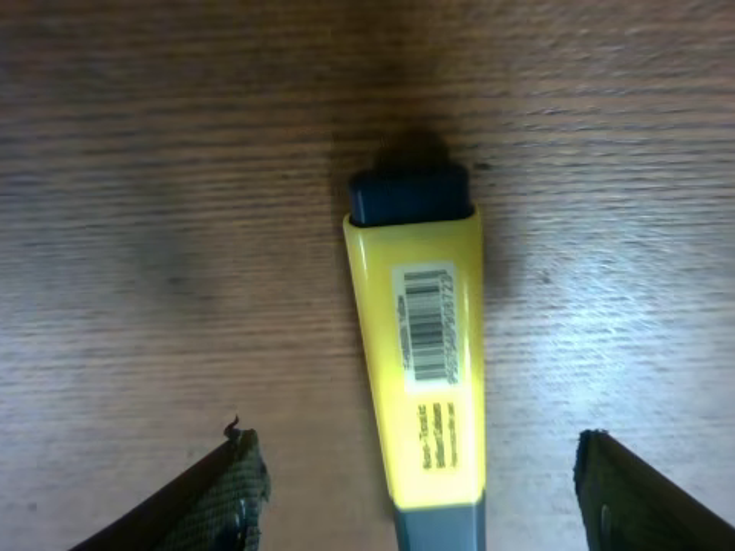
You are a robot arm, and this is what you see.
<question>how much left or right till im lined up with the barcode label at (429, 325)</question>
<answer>Something like 0.001 m to the right.</answer>
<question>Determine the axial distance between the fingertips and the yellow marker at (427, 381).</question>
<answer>0.015 m in the pointing direction.</answer>
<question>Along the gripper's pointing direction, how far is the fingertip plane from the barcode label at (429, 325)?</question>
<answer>Roughly 0.014 m ahead of the tips.</answer>
